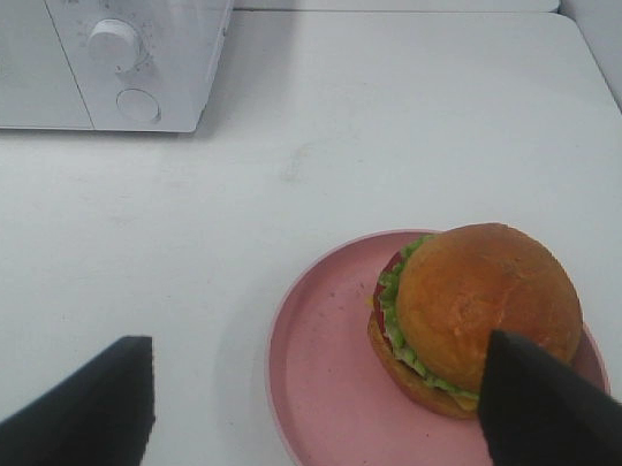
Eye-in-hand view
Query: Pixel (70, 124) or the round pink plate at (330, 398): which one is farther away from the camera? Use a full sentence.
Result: As for pixel (70, 124) and the round pink plate at (330, 398), the farther away is pixel (70, 124).
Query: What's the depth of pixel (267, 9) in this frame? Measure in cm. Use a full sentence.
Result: In this image, the depth of pixel (267, 9) is roughly 68.8 cm.
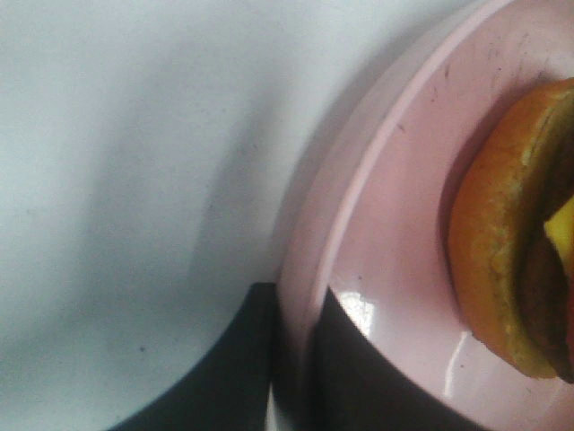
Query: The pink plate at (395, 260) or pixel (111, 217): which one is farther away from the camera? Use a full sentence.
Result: As for the pink plate at (395, 260) and pixel (111, 217), the farther away is the pink plate at (395, 260).
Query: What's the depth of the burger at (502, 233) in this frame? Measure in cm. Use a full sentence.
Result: In this image, the depth of the burger at (502, 233) is roughly 13.2 cm.
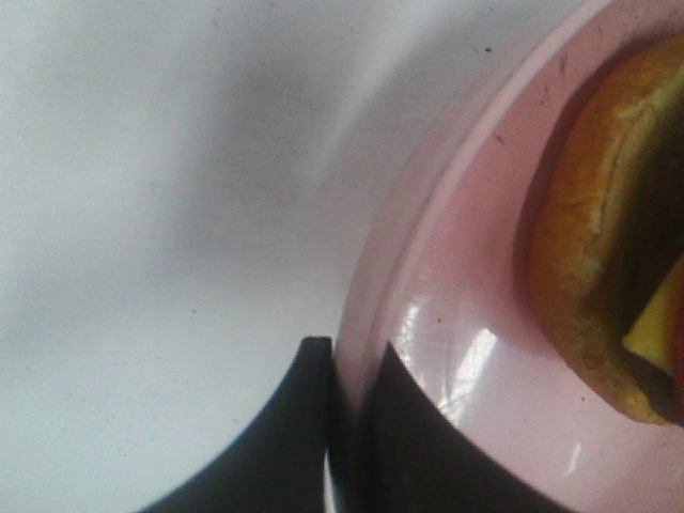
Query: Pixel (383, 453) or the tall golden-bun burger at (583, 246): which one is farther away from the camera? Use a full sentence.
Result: As for pixel (383, 453) and the tall golden-bun burger at (583, 246), the farther away is the tall golden-bun burger at (583, 246).
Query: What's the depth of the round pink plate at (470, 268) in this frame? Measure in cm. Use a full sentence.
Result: In this image, the depth of the round pink plate at (470, 268) is roughly 12.1 cm.
